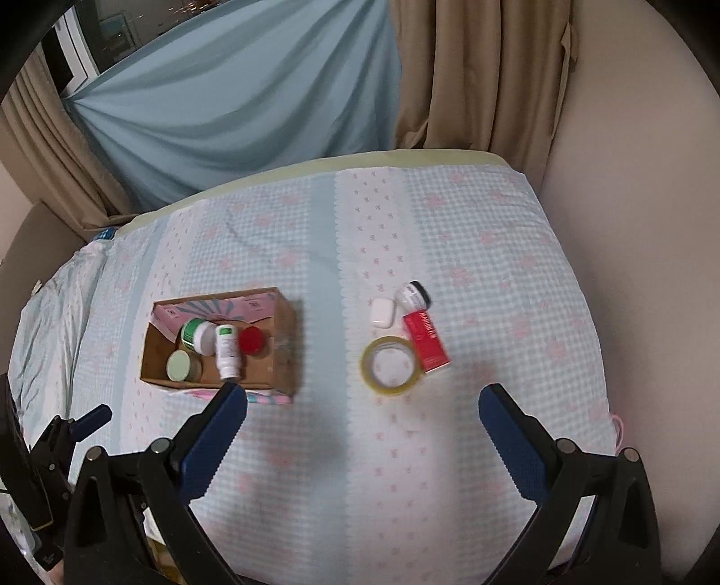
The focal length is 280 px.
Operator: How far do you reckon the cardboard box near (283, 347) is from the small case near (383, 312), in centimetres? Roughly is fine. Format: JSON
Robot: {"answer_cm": 19}
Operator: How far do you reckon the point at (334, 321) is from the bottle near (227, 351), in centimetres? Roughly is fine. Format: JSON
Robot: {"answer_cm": 21}
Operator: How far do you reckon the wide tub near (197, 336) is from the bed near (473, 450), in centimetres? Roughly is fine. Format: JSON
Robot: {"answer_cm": 53}
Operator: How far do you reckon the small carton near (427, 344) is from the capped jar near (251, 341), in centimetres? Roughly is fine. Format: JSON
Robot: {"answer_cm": 31}
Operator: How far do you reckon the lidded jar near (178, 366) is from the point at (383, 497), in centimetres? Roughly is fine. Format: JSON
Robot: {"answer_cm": 46}
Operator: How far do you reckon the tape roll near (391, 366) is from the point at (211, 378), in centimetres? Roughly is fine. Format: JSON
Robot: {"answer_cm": 36}
